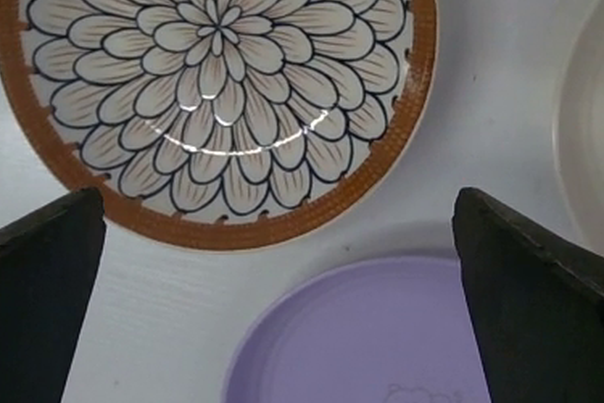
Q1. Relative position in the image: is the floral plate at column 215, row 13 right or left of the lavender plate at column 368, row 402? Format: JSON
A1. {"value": "left"}

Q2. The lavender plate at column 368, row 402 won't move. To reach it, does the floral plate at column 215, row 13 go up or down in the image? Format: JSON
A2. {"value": "down"}

